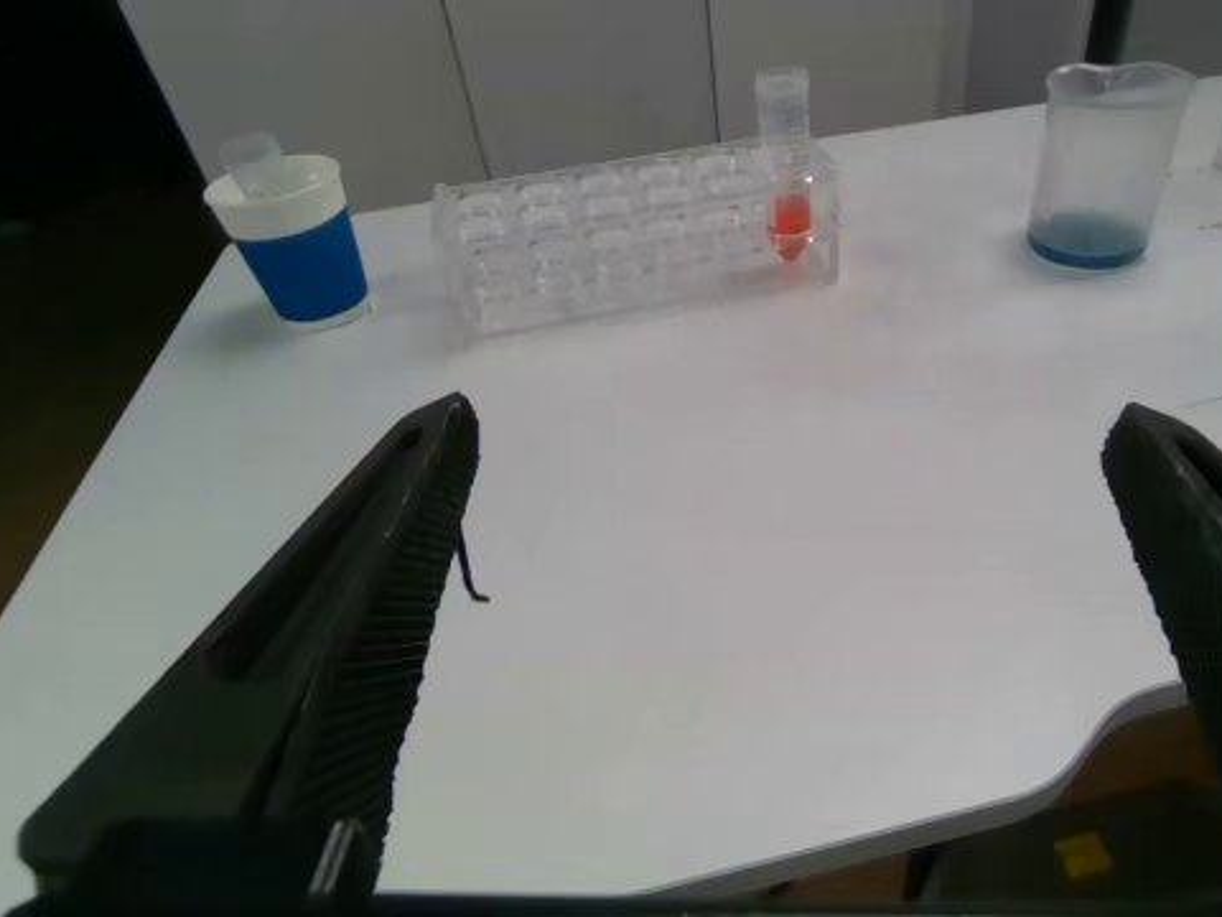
the blue-sleeved cup width estimate = 6.5 cm
distance camera to the blue-sleeved cup = 48.1 cm
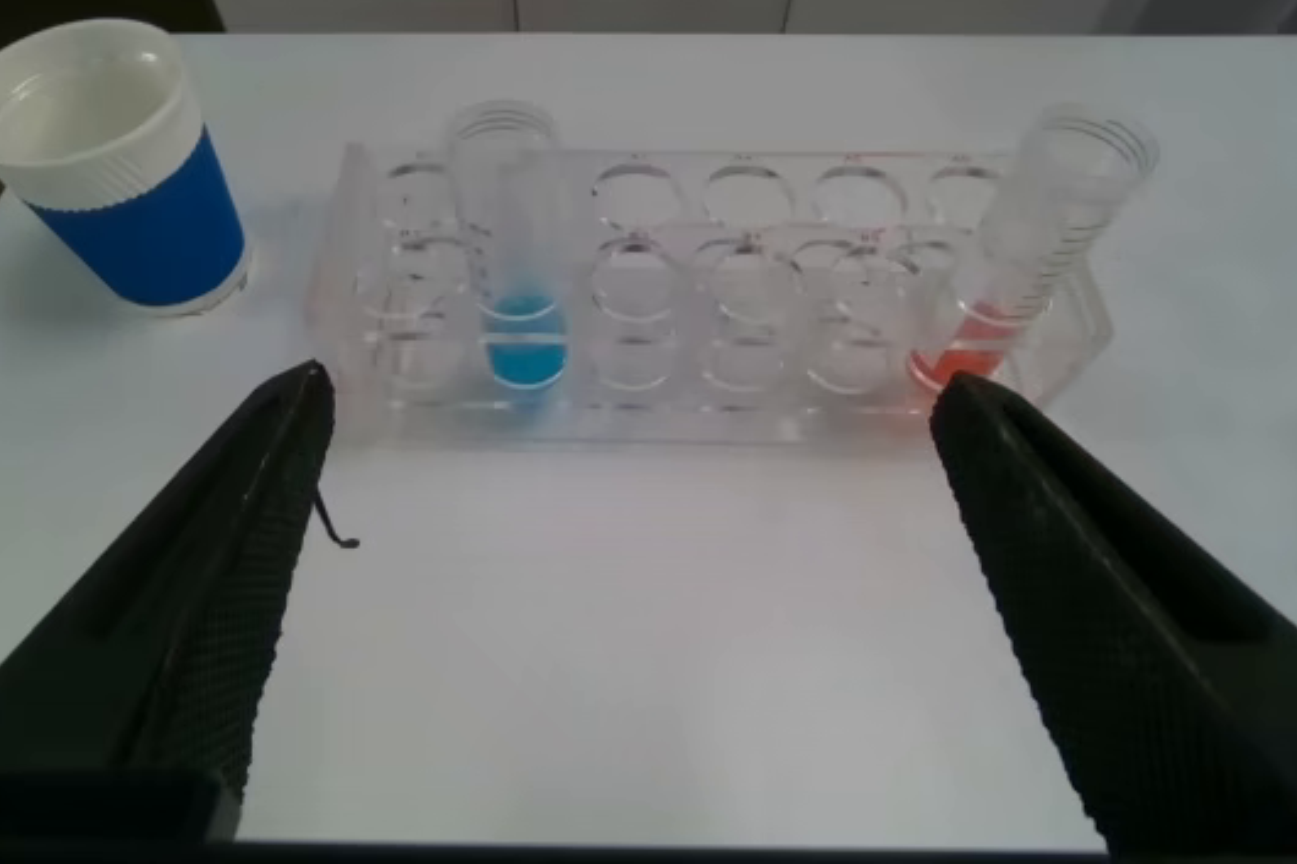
the paper cup width estimate = 7.0 cm
distance camera to the paper cup = 27.3 cm
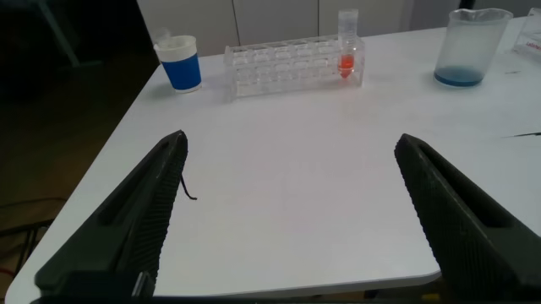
distance camera to the blue-sleeved cup = 48.0 cm
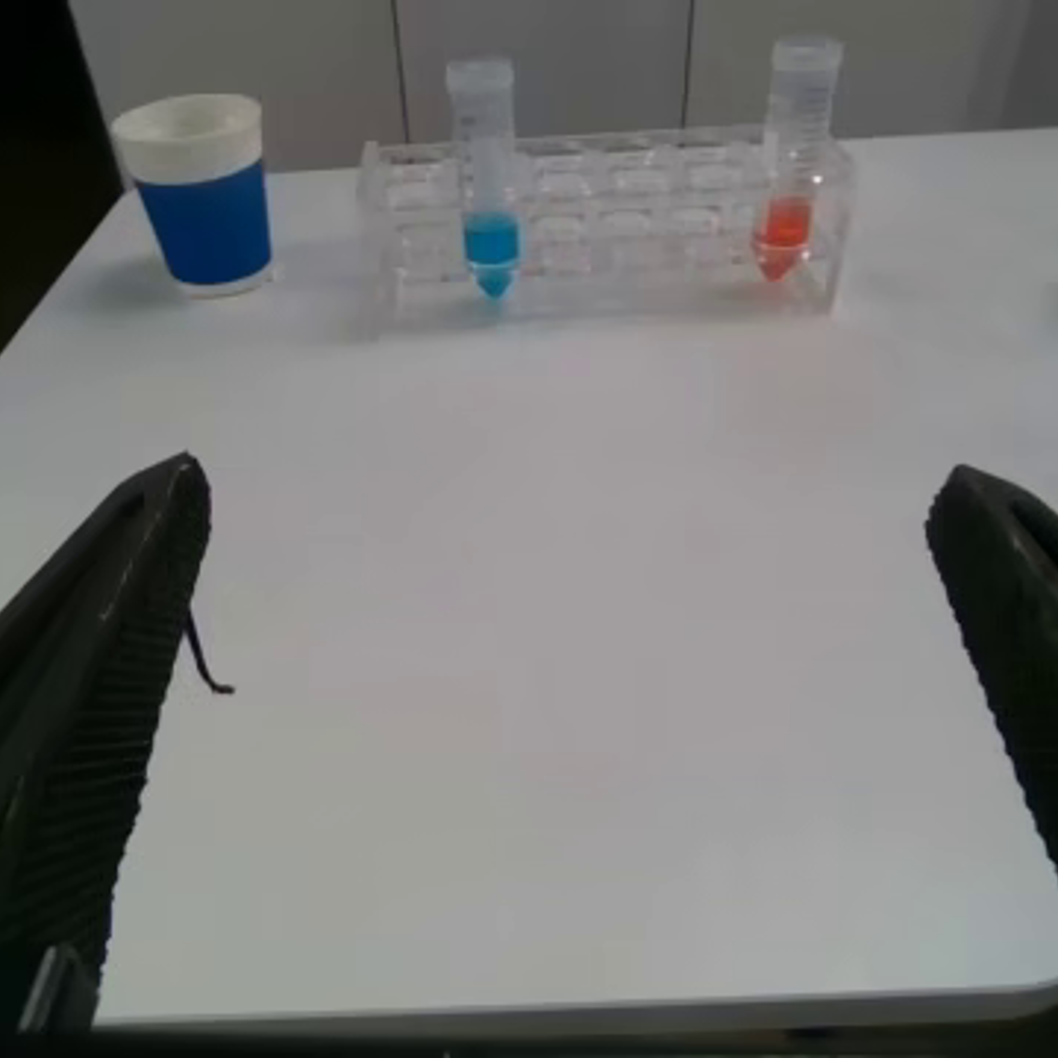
distance camera to the blue-sleeved cup = 47.1 cm
